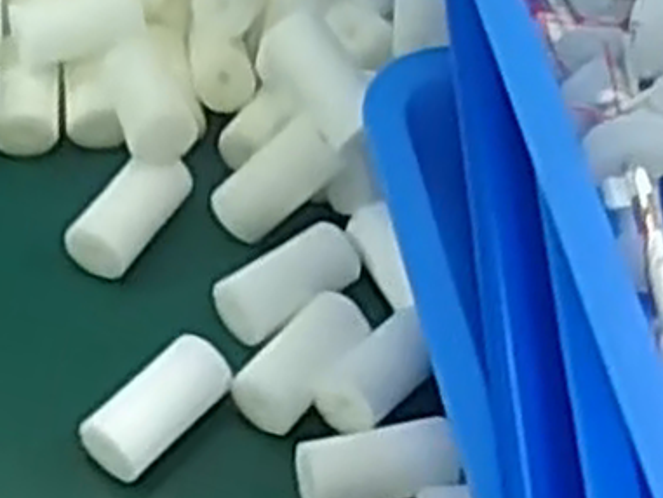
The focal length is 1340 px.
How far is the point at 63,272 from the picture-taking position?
0.40m

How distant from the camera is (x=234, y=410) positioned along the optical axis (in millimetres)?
371

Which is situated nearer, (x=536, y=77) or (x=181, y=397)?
(x=536, y=77)

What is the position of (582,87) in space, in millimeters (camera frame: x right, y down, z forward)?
(60, -39, 331)

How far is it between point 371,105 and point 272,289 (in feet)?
0.19

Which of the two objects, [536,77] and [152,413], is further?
[152,413]

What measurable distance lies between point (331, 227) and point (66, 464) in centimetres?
10.6

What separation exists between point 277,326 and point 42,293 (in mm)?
72

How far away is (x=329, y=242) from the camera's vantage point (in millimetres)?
398

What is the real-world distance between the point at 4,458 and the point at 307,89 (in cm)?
13.3

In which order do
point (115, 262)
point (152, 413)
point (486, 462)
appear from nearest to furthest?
point (486, 462) < point (152, 413) < point (115, 262)

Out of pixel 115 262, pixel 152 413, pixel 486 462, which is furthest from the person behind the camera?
pixel 115 262

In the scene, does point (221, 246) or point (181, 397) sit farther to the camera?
point (221, 246)

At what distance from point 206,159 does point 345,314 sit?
0.08m

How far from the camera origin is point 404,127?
37.8cm

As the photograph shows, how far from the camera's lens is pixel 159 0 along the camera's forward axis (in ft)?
1.45

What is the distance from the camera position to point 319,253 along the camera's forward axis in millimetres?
395

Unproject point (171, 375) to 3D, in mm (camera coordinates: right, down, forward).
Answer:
(-43, 34, 356)

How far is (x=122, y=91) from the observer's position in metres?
0.41

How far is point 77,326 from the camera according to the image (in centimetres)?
38.8

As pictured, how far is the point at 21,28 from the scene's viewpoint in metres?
0.42

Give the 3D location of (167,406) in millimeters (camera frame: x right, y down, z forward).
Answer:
(-43, 42, 354)
